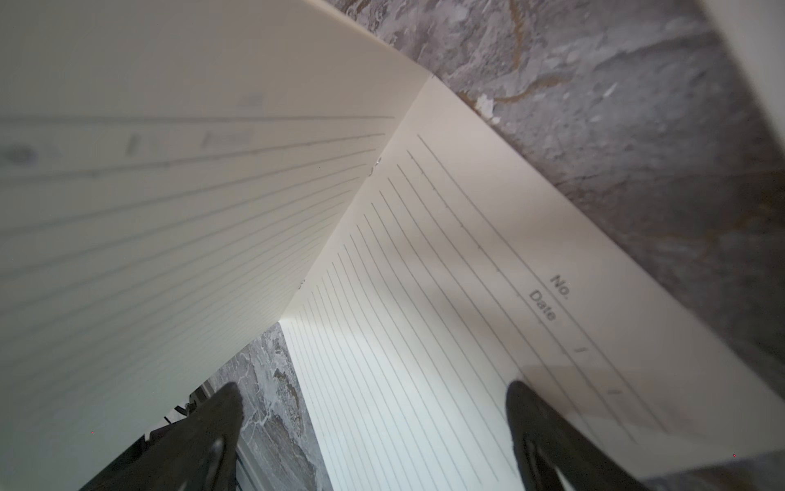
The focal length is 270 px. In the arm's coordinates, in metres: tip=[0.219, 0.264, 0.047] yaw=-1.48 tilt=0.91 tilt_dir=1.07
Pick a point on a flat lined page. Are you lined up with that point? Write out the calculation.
Flat lined page: at (424, 298)
Spot straight below the gripper: (440, 366)
Gap right in the picture ~ -0.009 m
Gap up in the picture ~ 0.027 m
Picture right, in the arm's axes = (cos(yaw), sin(yaw)) = (cos(-1.48), sin(-1.48)) = (0.091, -0.996)
Picture up, in the arm's axes = (-sin(yaw), cos(yaw)) = (0.996, 0.091)
Move = gap right * picture right + gap up * picture up = -0.009 * (0.091, -0.996) + 0.027 * (0.996, 0.091) = (0.026, 0.011) m
Goal = tip + move = (0.219, 0.264) + (0.026, 0.011) = (0.245, 0.275) m
Length of the move = sqrt(0.026**2 + 0.011**2) = 0.028 m
Lined up (within 0.02 m)? 0.028 >= 0.02, so no
